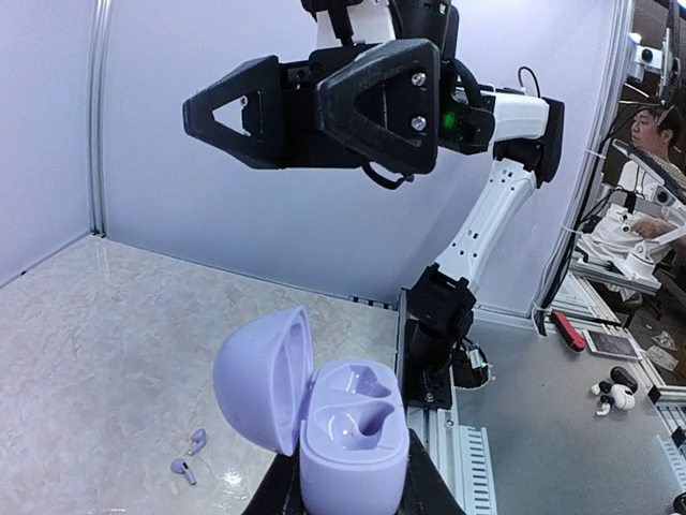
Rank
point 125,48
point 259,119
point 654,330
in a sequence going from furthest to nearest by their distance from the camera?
point 654,330, point 125,48, point 259,119

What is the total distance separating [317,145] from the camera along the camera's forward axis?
0.21 m

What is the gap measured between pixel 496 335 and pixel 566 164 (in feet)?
1.12

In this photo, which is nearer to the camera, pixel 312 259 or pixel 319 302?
pixel 319 302

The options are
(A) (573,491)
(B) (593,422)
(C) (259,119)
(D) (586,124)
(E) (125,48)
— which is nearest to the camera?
(C) (259,119)

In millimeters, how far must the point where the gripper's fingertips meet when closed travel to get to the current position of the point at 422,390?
428

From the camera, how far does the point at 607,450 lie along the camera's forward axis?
40.9cm

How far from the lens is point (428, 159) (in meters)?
0.17

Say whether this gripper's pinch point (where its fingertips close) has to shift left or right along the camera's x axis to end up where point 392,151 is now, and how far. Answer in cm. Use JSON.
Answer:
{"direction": "right", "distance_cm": 2.0}

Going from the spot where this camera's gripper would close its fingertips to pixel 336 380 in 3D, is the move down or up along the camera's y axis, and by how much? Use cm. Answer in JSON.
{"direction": "up", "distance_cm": 2.2}

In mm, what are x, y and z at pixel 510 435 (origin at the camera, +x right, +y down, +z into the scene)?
(223, 237, 436)

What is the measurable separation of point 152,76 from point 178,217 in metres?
0.31

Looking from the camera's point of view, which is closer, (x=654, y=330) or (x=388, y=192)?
(x=388, y=192)

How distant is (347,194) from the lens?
69.1 cm

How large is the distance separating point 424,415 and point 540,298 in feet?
1.30

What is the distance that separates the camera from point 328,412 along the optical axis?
7.4 centimetres

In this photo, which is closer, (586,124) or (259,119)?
(259,119)

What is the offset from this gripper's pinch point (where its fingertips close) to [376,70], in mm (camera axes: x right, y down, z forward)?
(12, -126, 44)

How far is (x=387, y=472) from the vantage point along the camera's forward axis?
0.200 ft

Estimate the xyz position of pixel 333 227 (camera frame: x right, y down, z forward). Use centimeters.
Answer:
(-2.0, -5.7, 72.2)

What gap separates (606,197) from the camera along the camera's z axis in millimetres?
587

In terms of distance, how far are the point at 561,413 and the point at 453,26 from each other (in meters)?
0.53

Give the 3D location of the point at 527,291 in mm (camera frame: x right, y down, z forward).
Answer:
(375, 68, 713)

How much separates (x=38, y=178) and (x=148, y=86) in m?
0.30

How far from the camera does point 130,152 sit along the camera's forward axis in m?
0.72

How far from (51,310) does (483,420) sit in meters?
0.68

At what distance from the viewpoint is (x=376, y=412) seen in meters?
0.08
